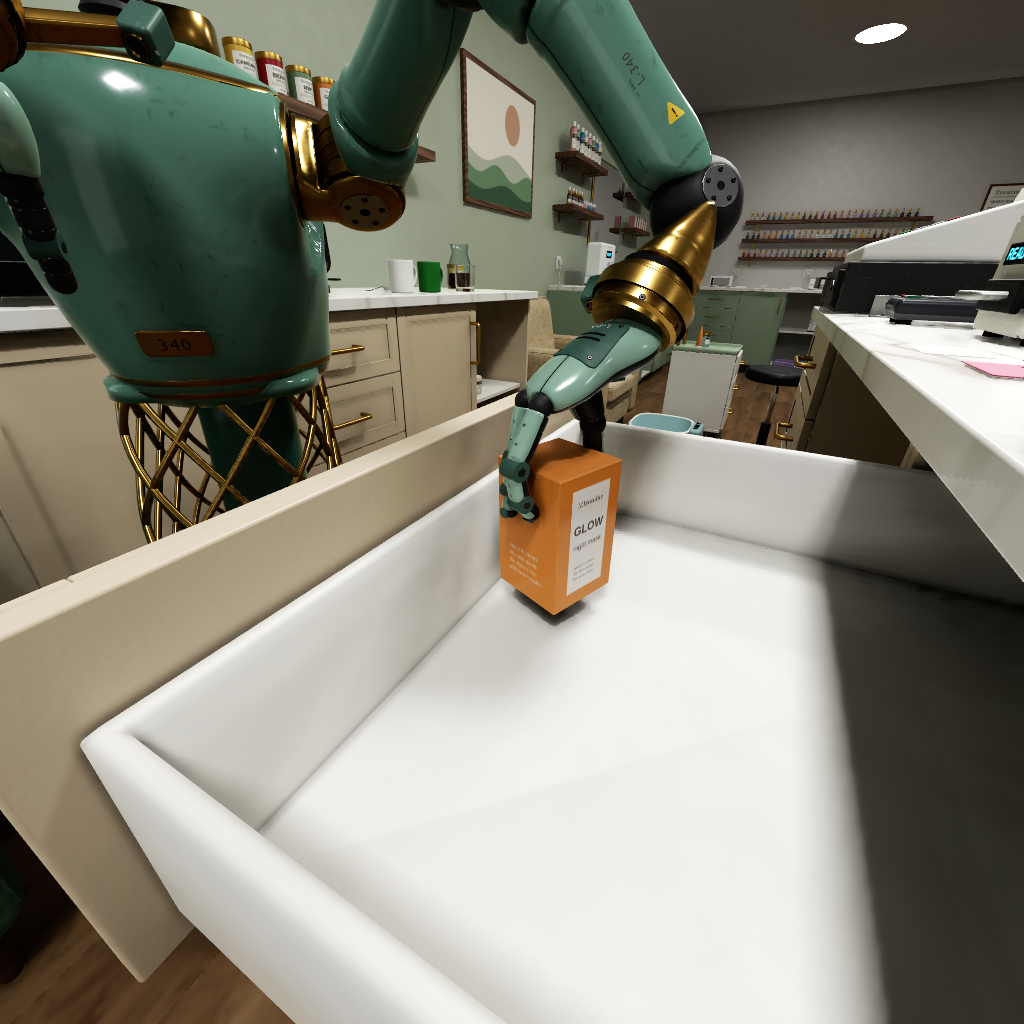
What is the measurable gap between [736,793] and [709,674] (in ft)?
0.271

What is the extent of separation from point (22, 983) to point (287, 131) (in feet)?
3.942

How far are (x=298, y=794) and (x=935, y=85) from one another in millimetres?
7002

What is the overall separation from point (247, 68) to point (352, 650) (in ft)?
5.917

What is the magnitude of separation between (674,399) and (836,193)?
3945 mm

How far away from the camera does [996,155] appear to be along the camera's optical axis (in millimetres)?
4284

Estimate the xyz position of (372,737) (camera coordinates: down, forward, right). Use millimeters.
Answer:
(128, 264, -79)

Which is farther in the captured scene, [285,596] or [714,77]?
[714,77]

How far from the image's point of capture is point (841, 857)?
0.703 feet

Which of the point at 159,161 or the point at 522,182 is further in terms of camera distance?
the point at 522,182

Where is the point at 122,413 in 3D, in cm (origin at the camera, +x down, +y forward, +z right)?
(-10.6, 50.1, -42.1)

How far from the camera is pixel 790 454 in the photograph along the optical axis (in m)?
0.420

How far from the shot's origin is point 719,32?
11.346 ft

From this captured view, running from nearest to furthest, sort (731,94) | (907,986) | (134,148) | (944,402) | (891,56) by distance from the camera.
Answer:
1. (907,986)
2. (944,402)
3. (134,148)
4. (891,56)
5. (731,94)

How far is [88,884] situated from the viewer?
16.5cm

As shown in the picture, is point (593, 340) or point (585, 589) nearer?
point (593, 340)

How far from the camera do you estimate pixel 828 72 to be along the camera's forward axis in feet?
13.343

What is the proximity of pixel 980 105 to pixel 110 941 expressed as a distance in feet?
23.347

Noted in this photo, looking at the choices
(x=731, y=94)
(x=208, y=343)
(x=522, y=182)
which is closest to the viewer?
(x=208, y=343)

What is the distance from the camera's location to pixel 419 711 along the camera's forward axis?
0.920 feet

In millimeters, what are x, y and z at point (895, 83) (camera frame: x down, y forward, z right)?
(-3931, 4254, 3518)

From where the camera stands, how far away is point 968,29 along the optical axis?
3334mm

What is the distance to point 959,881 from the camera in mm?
207
